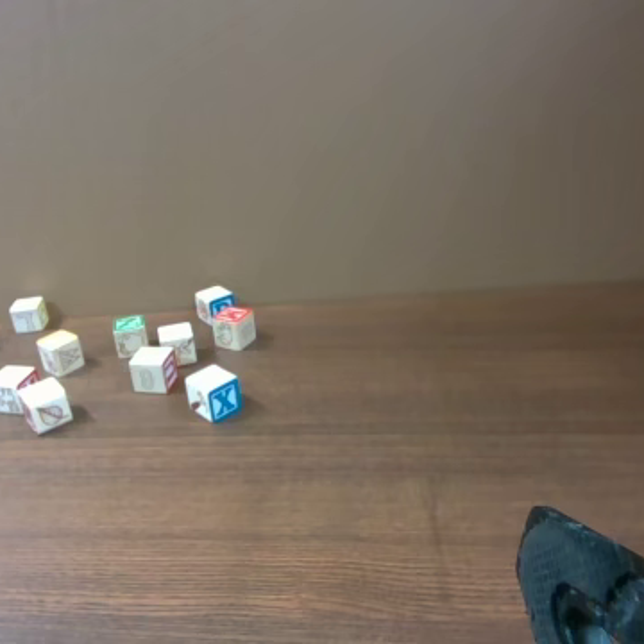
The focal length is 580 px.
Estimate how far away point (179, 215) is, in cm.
61.0
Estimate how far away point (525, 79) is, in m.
0.529
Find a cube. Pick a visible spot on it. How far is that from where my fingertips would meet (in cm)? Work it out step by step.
Where the fingertips would meet: pixel (238, 533), depth ≈ 9.5 cm
Cube: pixel (211, 385), depth ≈ 44.6 cm
Forward = object depth − fingertip depth = 44.6 − 9.5 = 35.1 cm
Right of the fingertips ≈ -2.1 cm
Down from the fingertips ≈ 1.5 cm
Total distance = √(forward² + right² + down²) = √(35.1² + (-2.1)² + 1.5²) = 35.2 cm
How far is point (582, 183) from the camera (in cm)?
56.3
